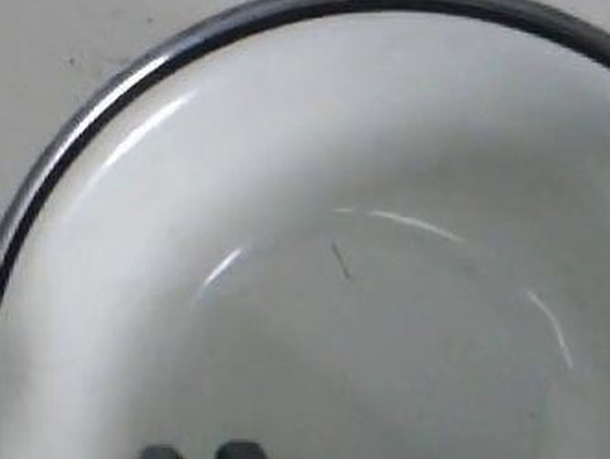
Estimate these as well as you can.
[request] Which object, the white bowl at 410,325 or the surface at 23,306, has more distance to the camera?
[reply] Of the two, the white bowl at 410,325 and the surface at 23,306, the farther is the white bowl at 410,325.
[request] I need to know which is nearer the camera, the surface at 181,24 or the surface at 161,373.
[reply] Of the surface at 181,24 and the surface at 161,373, nearest the camera position is the surface at 161,373.
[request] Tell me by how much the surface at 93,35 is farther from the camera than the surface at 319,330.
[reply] The extra depth of the surface at 93,35 over the surface at 319,330 is 1.7 inches.
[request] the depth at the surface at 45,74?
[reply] The range from the camera to the surface at 45,74 is 9.8 inches.
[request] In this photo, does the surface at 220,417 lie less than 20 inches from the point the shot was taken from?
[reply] Yes
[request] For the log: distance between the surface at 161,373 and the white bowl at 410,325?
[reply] Measured point to point, the surface at 161,373 and the white bowl at 410,325 are 2.3 inches apart.
